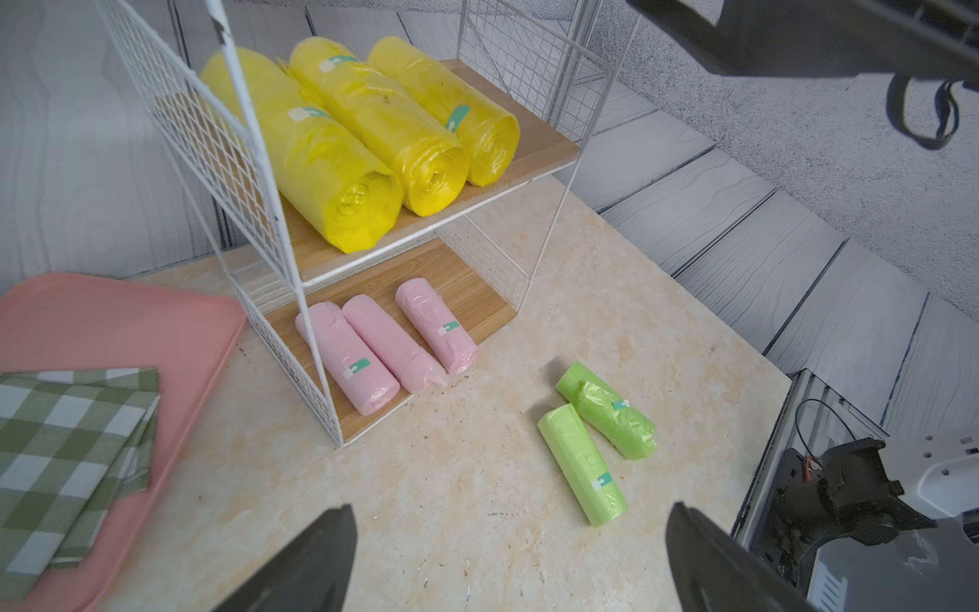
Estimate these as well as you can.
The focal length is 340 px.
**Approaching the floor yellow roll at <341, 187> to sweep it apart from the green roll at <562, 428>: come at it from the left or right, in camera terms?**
right

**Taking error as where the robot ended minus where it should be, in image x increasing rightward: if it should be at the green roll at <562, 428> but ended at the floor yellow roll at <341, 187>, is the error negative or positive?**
negative

